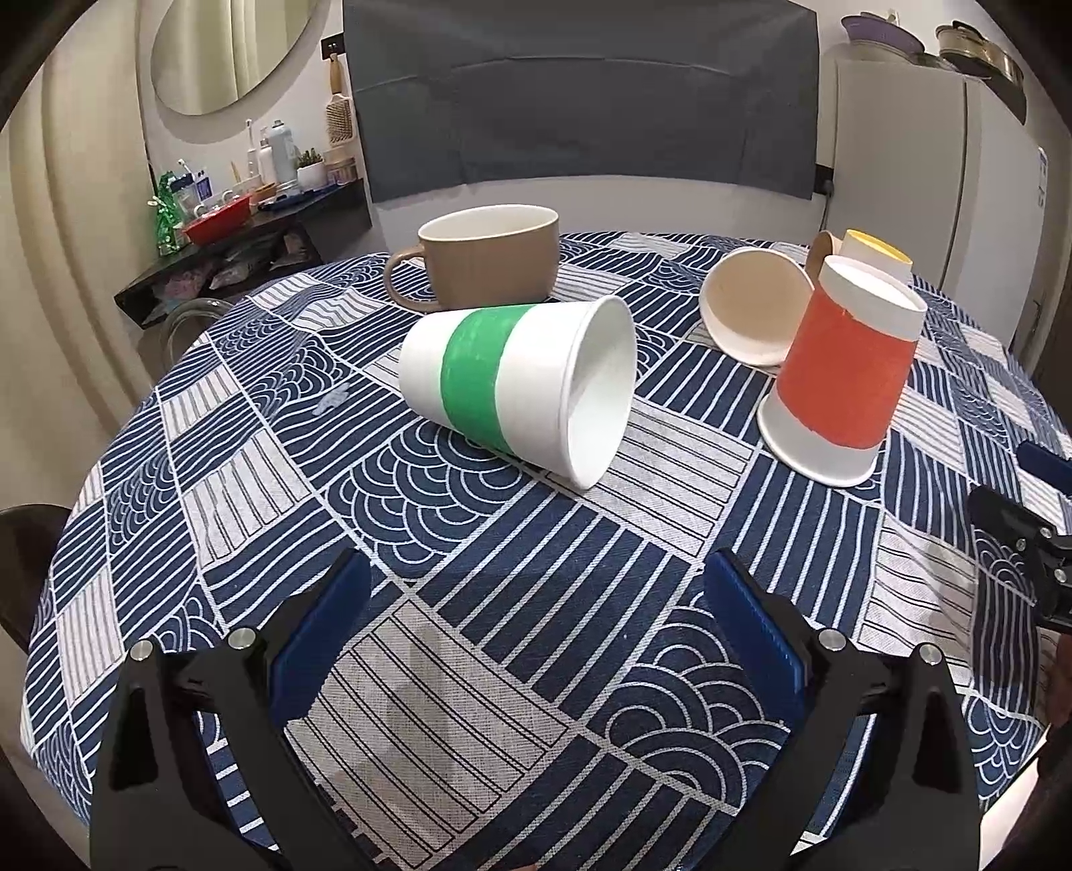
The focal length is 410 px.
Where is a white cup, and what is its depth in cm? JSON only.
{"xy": [537, 382], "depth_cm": 13.6}
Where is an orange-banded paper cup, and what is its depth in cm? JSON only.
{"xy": [828, 409], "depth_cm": 14.6}
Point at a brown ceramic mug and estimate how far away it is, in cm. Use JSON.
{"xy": [489, 255], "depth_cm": 23.6}
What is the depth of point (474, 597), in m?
0.140
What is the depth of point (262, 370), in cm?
27.0
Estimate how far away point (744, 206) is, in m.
0.856
